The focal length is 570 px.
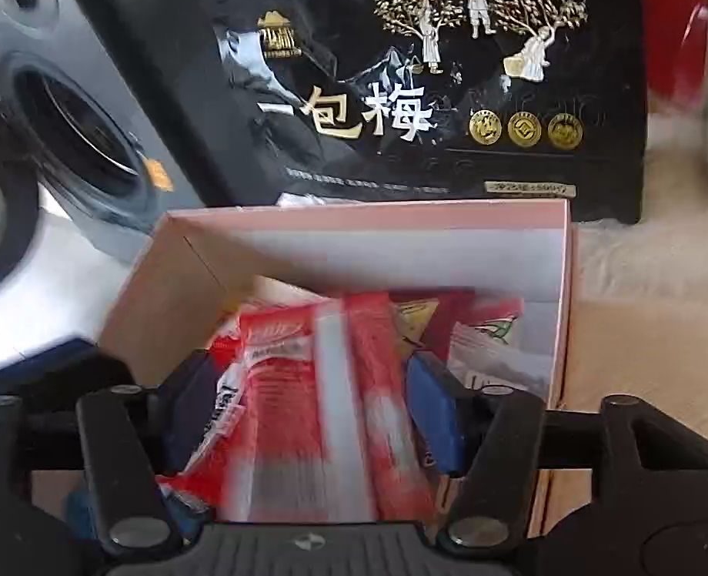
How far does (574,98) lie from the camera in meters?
0.24

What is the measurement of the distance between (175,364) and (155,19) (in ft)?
1.49

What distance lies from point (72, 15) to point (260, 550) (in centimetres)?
70.1

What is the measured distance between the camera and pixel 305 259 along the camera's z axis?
10.63 inches

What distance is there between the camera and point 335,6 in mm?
256

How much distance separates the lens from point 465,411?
0.334 feet

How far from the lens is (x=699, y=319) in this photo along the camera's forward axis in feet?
0.73

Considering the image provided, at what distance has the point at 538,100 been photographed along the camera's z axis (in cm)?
24.4

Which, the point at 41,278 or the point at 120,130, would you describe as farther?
the point at 41,278

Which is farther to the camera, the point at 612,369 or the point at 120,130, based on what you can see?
the point at 120,130

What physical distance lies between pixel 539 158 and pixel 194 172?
60.4cm

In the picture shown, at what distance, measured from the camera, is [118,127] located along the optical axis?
758 millimetres

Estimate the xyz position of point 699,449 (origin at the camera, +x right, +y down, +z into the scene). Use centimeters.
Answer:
(5.2, 2.5, 7.3)

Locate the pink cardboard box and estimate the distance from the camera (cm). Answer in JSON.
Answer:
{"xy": [565, 292], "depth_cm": 18.4}

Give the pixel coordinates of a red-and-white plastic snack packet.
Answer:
[315, 400]

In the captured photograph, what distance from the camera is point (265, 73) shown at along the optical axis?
0.31 metres

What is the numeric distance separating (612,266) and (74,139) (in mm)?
1069

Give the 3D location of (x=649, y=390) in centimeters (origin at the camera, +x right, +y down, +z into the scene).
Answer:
(12.3, 4.5, 21.4)

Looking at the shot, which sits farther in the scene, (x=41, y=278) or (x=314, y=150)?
(x=41, y=278)
